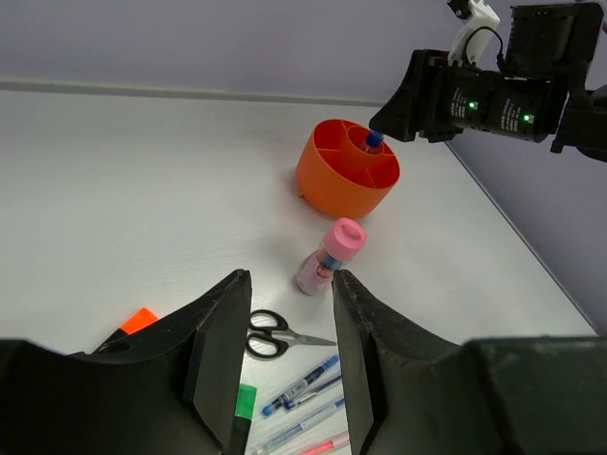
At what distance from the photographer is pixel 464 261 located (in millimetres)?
666

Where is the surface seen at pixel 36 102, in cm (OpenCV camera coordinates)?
(-36.6, -17.1, 51.8)

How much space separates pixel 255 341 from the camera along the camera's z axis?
432 millimetres

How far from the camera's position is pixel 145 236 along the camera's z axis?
1.506 ft

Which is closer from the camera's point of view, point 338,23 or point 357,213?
point 357,213

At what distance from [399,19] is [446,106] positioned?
43.8cm

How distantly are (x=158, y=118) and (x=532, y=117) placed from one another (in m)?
0.503

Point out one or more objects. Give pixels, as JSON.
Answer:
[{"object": "bottle", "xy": [374, 140]}]

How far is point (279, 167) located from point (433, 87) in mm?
283

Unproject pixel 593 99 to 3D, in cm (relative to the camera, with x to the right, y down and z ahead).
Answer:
(25.2, -11.2, 32.6)

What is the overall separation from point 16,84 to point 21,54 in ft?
0.135

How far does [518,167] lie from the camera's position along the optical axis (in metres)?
0.825

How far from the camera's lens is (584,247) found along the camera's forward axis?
738 mm

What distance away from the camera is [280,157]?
0.641 meters

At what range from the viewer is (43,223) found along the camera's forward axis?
42.1 centimetres

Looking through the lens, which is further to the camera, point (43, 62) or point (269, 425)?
point (43, 62)

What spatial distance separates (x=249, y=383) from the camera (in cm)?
40.2

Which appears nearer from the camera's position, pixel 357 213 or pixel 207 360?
pixel 207 360
